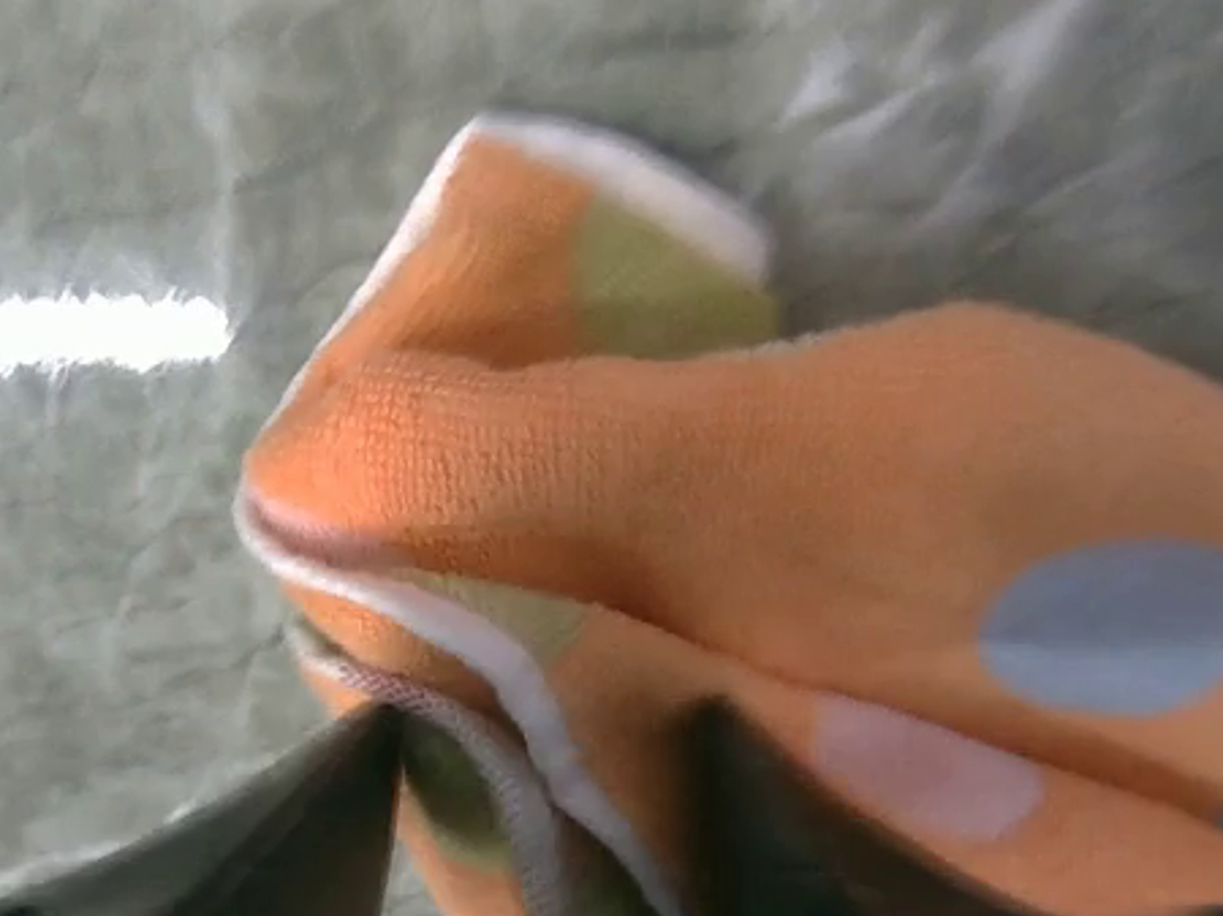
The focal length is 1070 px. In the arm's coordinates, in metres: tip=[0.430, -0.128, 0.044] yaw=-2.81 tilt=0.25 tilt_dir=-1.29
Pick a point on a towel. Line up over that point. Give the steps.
Towel: pixel (1093, 629)
Where the gripper would land: (548, 727)
Error right in the image ≈ 0.074 m
Error up in the image ≈ 0.015 m
Image right, in the arm's axes = (cos(yaw), sin(yaw)) = (cos(-2.81), sin(-2.81)) = (-0.946, -0.326)
Image up, in the arm's axes = (-sin(yaw), cos(yaw)) = (0.326, -0.946)
Move = error right × image right + error up × image up = 0.074 × (-0.946, -0.326) + 0.015 × (0.326, -0.946) = (-0.065, -0.038) m
Target = tip + move = (0.430, -0.128) + (-0.065, -0.038) = (0.365, -0.166) m
Length of the move = √((-0.065)² + (-0.038)²) = 0.075 m
Lined up before the move (within 0.02 m)? 0.075 ≥ 0.02, so no
